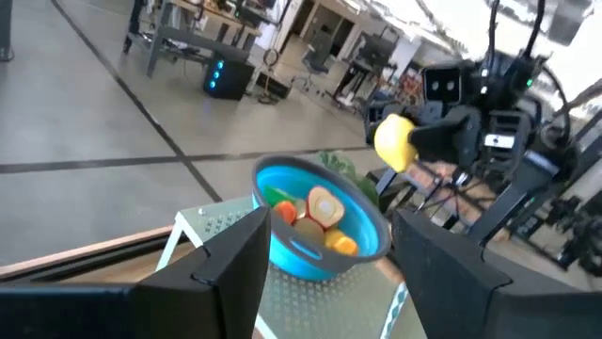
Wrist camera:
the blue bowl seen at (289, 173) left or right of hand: left
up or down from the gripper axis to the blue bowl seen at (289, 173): down
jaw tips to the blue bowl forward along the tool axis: 325 mm
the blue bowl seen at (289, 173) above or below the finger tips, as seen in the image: above
